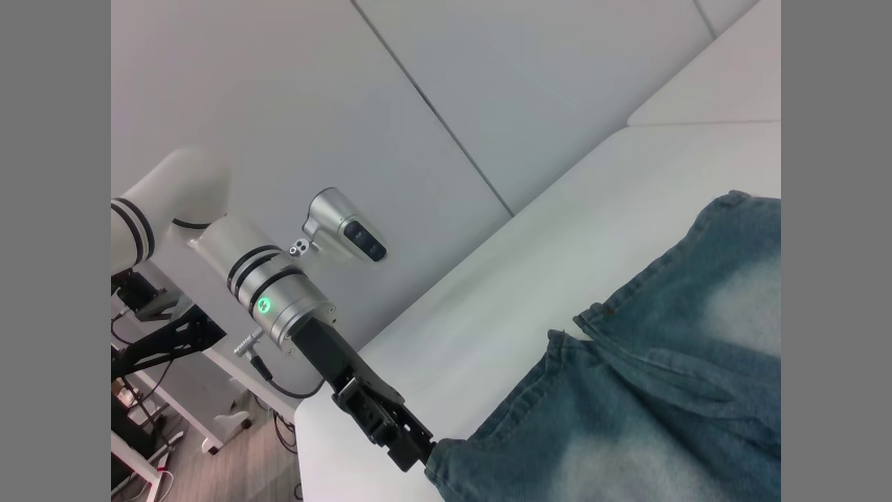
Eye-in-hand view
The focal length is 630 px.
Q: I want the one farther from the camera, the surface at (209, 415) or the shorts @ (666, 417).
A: surface at (209, 415)
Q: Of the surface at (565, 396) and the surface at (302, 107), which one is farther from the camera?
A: surface at (302, 107)
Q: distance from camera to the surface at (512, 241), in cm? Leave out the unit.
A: 81.2
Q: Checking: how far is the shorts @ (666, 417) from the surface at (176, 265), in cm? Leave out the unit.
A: 62.6
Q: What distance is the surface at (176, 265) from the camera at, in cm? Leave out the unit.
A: 79.5
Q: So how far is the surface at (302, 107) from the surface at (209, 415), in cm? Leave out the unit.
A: 279.7
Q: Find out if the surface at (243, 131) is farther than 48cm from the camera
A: yes
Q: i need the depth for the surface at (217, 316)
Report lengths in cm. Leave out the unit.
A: 83.9
